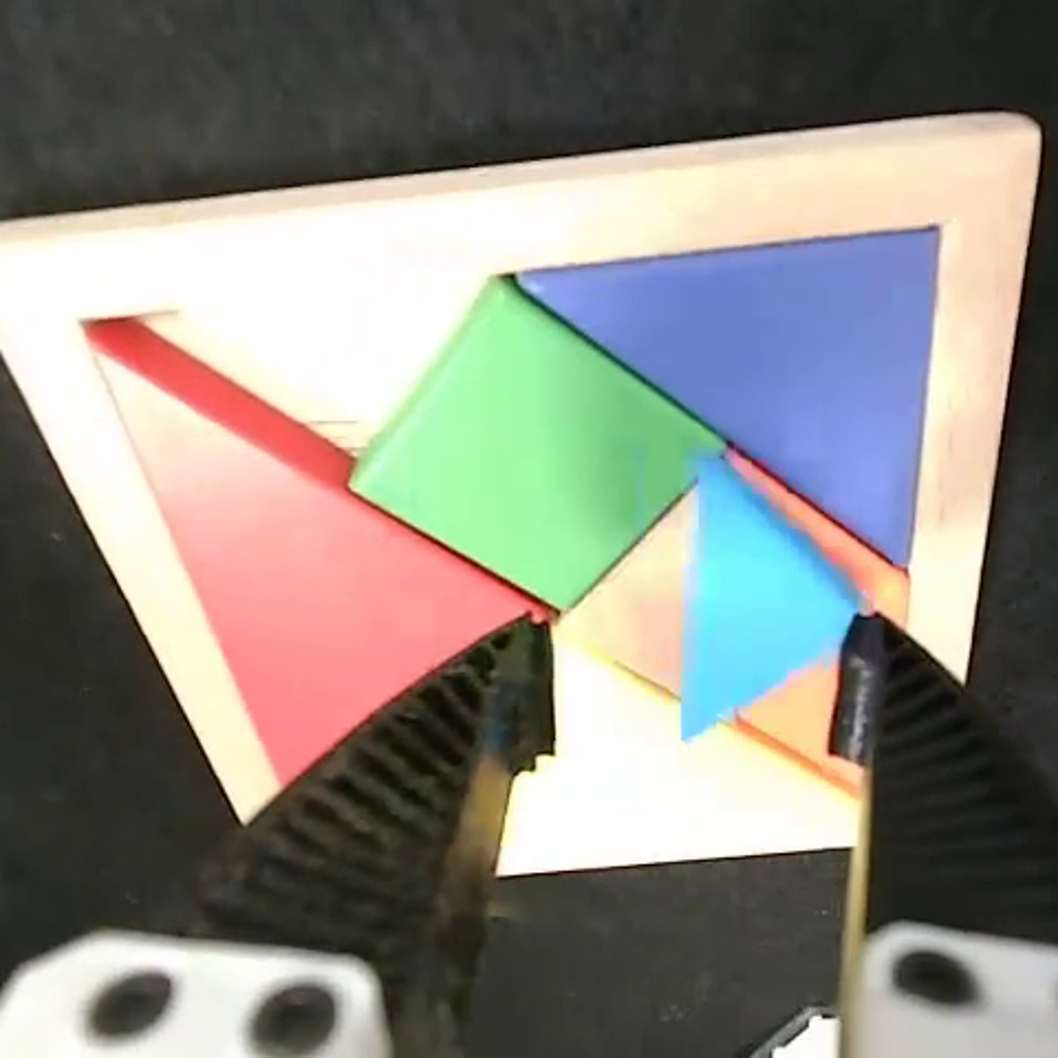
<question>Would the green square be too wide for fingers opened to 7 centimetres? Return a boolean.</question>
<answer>False</answer>
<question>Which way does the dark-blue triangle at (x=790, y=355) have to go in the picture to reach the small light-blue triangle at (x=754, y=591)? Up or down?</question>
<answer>Down</answer>
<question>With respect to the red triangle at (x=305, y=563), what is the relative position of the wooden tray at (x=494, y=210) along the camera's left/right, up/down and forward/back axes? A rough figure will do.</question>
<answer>3 centimetres right / 4 centimetres up / 3 centimetres back</answer>
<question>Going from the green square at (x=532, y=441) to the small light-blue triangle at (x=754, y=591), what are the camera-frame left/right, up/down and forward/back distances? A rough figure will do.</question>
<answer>3 centimetres right / 2 centimetres down / 1 centimetre forward</answer>
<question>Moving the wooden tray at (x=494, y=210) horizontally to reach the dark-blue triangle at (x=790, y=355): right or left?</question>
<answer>Right</answer>
